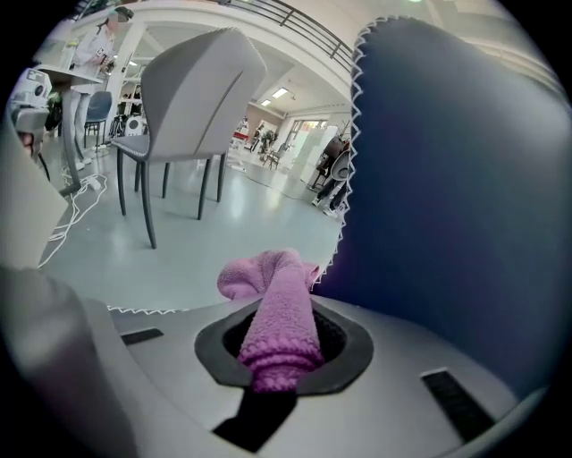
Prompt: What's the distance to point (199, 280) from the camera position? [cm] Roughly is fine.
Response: Roughly 47 cm from the viewpoint.

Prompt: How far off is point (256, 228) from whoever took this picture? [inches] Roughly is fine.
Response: Its depth is about 37 in.

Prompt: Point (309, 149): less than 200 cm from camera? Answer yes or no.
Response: No

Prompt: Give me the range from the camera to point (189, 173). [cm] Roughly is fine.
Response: Its depth is about 115 cm.

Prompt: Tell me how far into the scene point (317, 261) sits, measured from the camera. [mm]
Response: Roughly 957 mm from the viewpoint.

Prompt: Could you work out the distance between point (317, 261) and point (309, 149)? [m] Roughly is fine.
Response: My estimate is 3.67 m.

